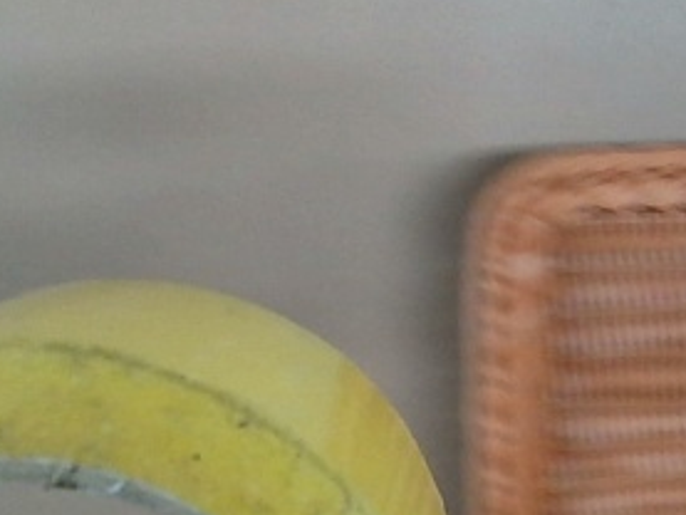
Question: Estimate the distance between the camera and the spot at (13, 82).
Answer: The camera sees the spot at (13, 82) at a depth of 0.400 m.

Question: Tell me which of the spot at (481, 162) and the spot at (243, 308) sits nearer to the lens.
Answer: When the spot at (481, 162) and the spot at (243, 308) are compared by distance to the camera, the closer is the spot at (243, 308).

Question: Please tell me the depth of the spot at (397, 432) as seen from the camera.
Answer: The scene depth at the spot at (397, 432) is 0.143 m.

Question: Where along the depth axis is the spot at (216, 55), counting from the camera?
Answer: The spot at (216, 55) lies at roughly 0.394 m from the camera.

